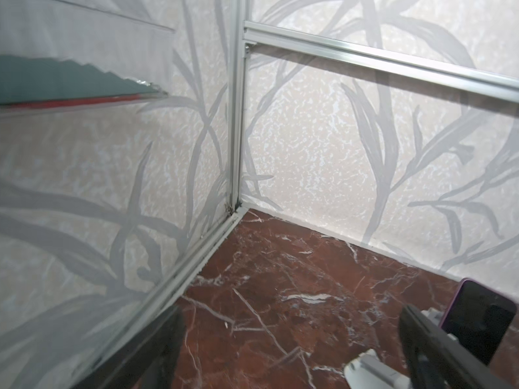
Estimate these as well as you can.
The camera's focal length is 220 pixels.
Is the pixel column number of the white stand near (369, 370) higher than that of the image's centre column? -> Yes
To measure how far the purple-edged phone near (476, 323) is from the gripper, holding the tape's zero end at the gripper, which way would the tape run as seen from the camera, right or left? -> Right
